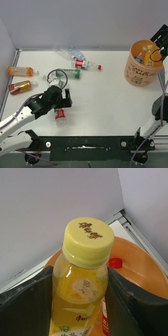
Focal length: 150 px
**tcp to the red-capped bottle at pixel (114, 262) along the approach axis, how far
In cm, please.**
12.4

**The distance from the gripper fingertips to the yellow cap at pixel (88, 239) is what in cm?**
6.4

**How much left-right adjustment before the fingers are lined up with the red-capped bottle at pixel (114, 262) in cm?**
7.9 to the right

